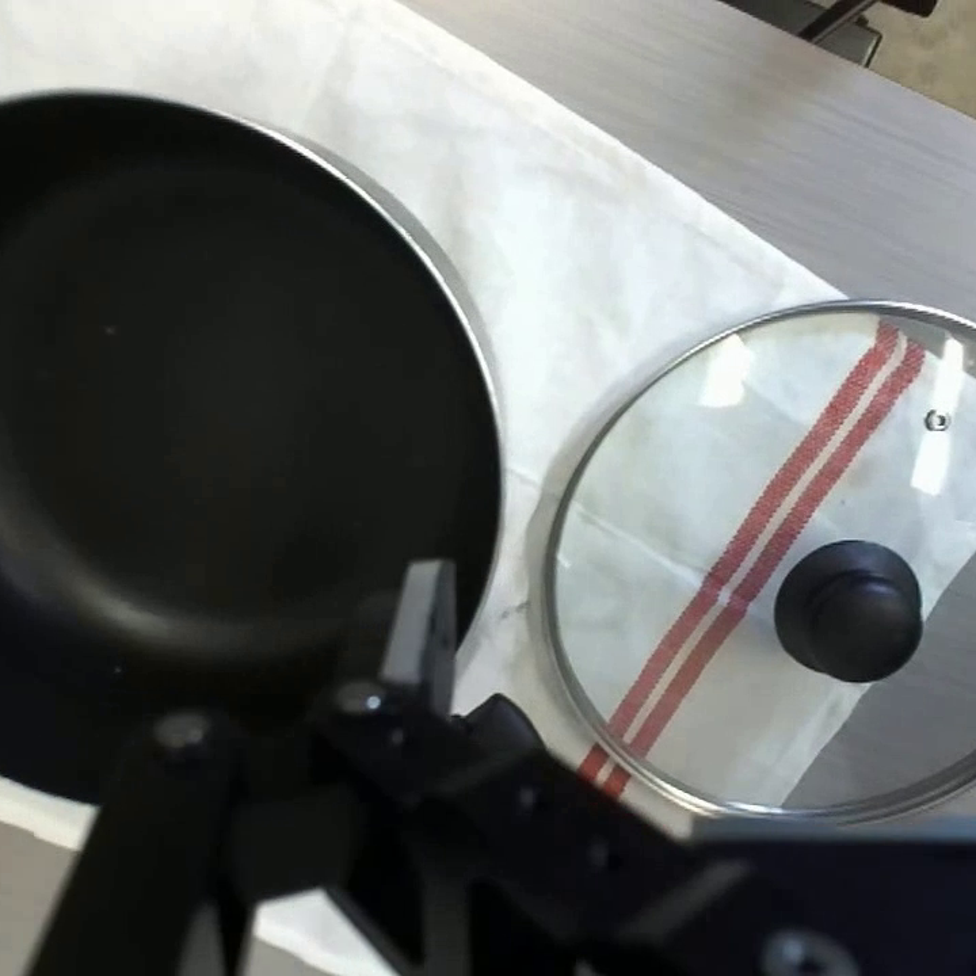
Query: Planning a pinch grasp on the black knob located at (849, 605): how wide is it?
A) 6 cm
B) 3 cm
Result: A
Query: Estimate the distance between the camera and the black knob located at (849, 605).
A) 39 cm
B) 80 cm
Result: A
